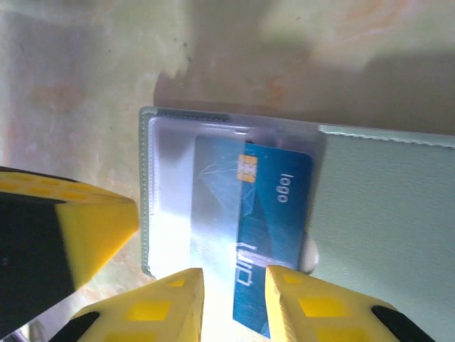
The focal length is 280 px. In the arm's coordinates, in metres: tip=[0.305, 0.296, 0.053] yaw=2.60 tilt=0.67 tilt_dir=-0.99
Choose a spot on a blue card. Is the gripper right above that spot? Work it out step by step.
Blue card: pixel (277, 214)
Where the gripper would land: (273, 249)
Gap right in the image ≈ 0.001 m
Gap up in the image ≈ 0.016 m
Image right, in the arm's axes = (cos(yaw), sin(yaw)) = (cos(2.60), sin(2.60)) = (-0.857, 0.516)
Image up, in the arm's axes = (-sin(yaw), cos(yaw)) = (-0.516, -0.857)
Move = gap right × image right + gap up × image up = 0.001 × (-0.857, 0.516) + 0.016 × (-0.516, -0.857) = (-0.009, -0.013) m
Target = tip + move = (0.305, 0.296) + (-0.009, -0.013) = (0.296, 0.283) m
Length of the move = √((-0.009)² + (-0.013)²) = 0.016 m
Lined up (within 0.02 m)? 0.016 < 0.02, so yes
